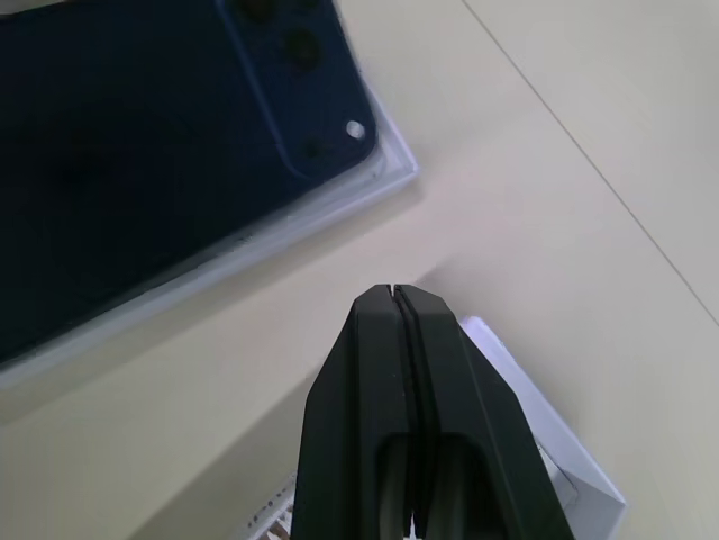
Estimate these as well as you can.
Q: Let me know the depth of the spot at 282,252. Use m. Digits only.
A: 0.162
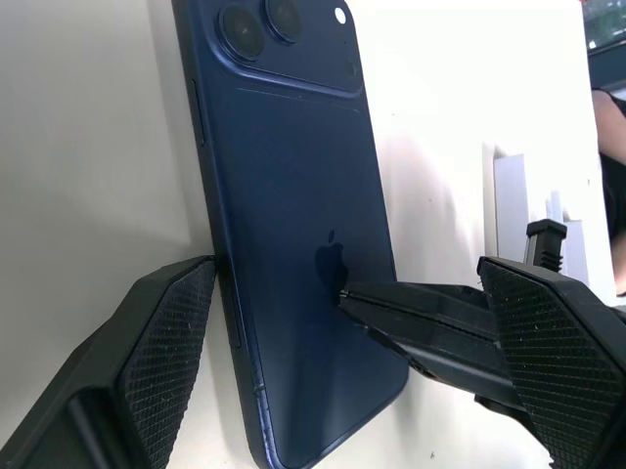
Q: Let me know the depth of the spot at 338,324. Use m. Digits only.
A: 0.116
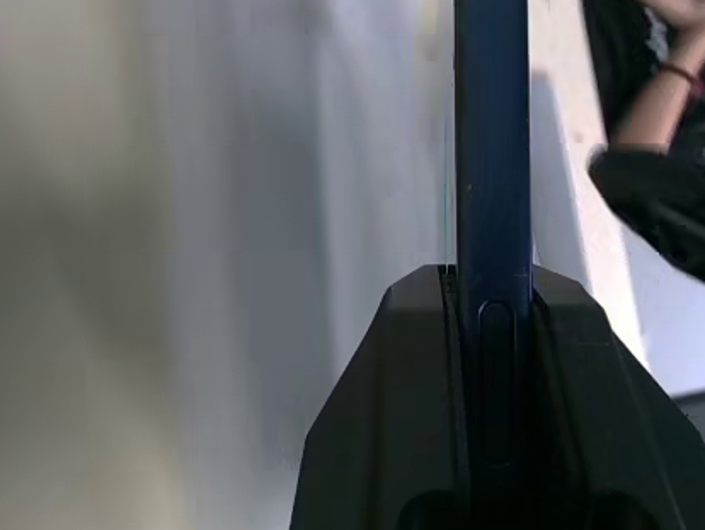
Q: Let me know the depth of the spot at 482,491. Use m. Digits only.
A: 0.071
